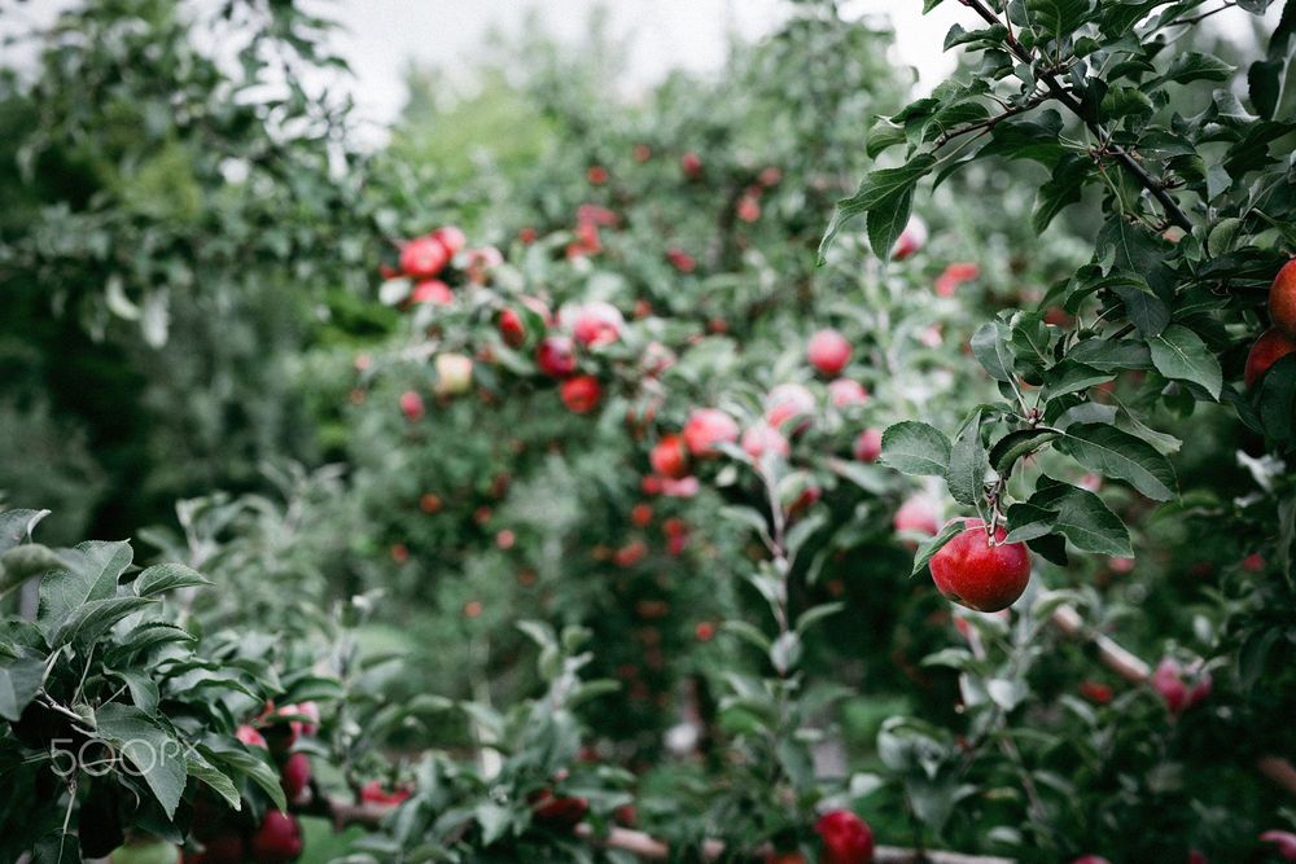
Q1. Find the depth of the ripe red apple located at (x=981, y=569). (Unit: metres) Round it. Leave out the unit.
A1. 0.67

Q2. depth from camera for the green leaf located at (x=1120, y=457)
(Unit: metres) Round it. Leave out the unit.
A2. 0.62

Q3. Check whether the distance from the camera to point (x=1098, y=93) is below 0.4 meters.
A3. no

